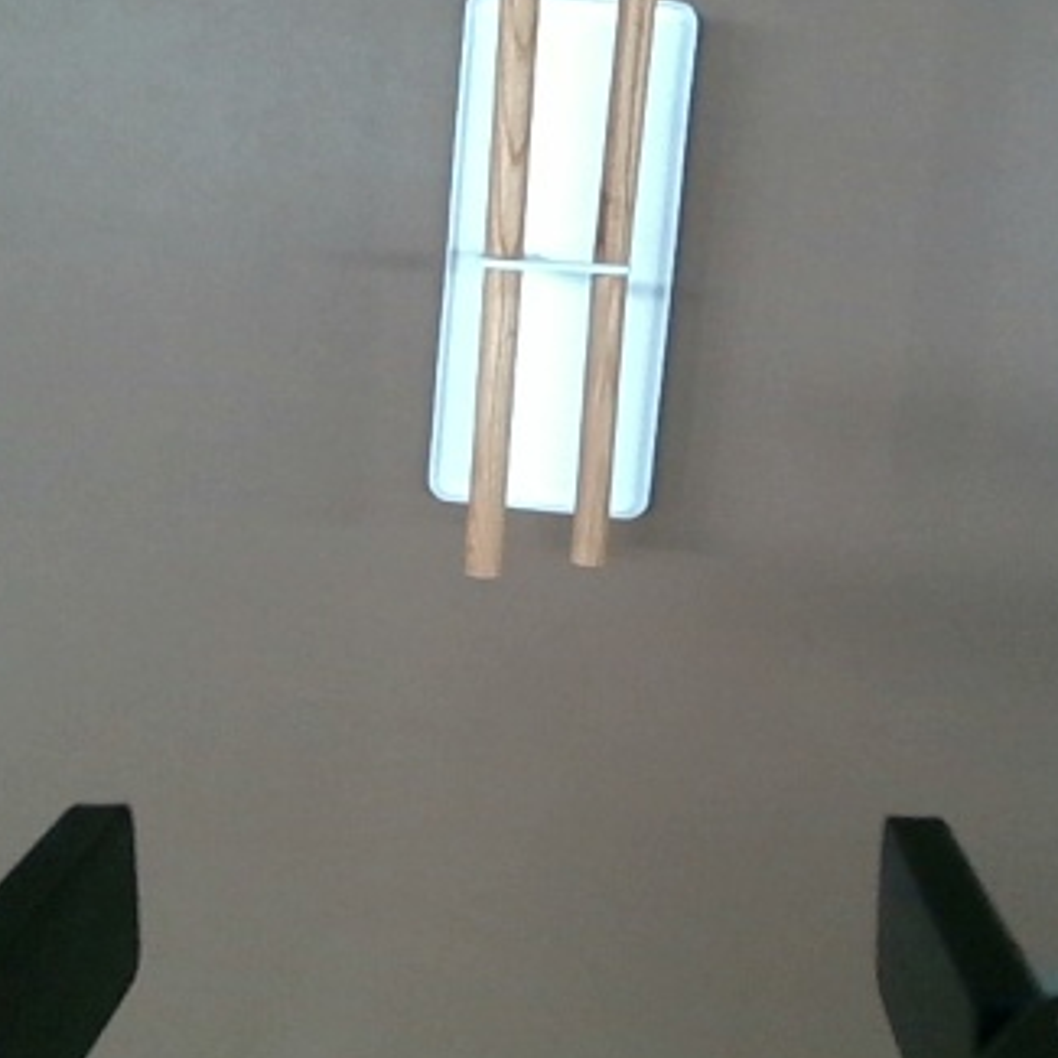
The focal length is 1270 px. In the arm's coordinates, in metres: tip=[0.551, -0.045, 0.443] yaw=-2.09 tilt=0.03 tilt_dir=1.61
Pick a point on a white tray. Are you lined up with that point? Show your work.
White tray: at (574, 24)
Spot straight below the gripper: (589, 472)
Error right in the picture ≈ -0.003 m
Error up in the picture ≈ 0.189 m
Picture right, in the arm's axes = (cos(yaw), sin(yaw)) = (cos(-2.09), sin(-2.09)) = (-0.496, -0.868)
Picture up, in the arm's axes = (-sin(yaw), cos(yaw)) = (0.868, -0.496)
Move = error right · picture right + error up · picture up = -0.003 · (-0.496, -0.868) + 0.189 · (0.868, -0.496) = (0.166, -0.091) m
New position = tip + move = (0.551, -0.045) + (0.166, -0.091) = (0.717, -0.136) m
Distance to move = √(0.166² + (-0.091)²) = 0.189 m
Lined up (within 0.02 m)? 0.189 ≥ 0.02, so no
